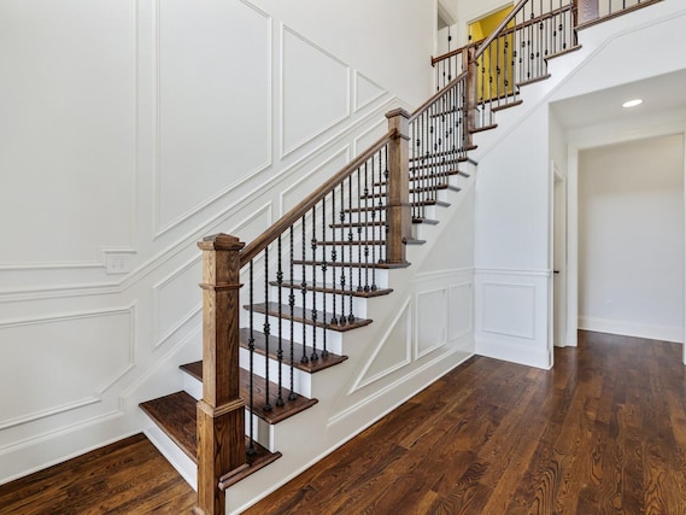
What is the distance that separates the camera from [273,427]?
163 centimetres

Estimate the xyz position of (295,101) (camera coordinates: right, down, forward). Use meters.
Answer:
(-0.43, -1.43, 3.08)

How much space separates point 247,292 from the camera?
268cm

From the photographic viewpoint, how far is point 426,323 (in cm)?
284

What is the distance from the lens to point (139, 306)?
2162mm

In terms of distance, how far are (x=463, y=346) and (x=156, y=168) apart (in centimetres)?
313

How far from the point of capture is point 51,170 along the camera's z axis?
1854mm

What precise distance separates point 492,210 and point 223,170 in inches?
106

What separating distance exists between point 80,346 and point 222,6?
8.38ft

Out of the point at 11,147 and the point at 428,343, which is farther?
the point at 428,343

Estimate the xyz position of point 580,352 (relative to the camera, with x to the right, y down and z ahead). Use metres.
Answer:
(2.64, 1.06, 3.65)

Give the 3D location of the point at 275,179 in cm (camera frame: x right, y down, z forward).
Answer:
(-58, -68, 289)

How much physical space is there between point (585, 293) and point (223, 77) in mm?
5209

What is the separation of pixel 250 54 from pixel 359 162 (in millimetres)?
1427

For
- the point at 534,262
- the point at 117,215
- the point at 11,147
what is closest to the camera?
the point at 11,147

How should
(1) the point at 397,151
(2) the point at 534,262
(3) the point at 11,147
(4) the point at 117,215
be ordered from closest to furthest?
(3) the point at 11,147
(4) the point at 117,215
(1) the point at 397,151
(2) the point at 534,262

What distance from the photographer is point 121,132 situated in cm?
208

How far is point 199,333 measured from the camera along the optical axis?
2.44 metres

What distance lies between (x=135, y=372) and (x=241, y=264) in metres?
1.26

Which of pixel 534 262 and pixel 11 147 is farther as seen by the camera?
pixel 534 262

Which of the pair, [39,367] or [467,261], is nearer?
[39,367]

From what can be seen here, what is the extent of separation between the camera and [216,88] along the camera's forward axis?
2.53m

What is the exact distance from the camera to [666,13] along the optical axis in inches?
102
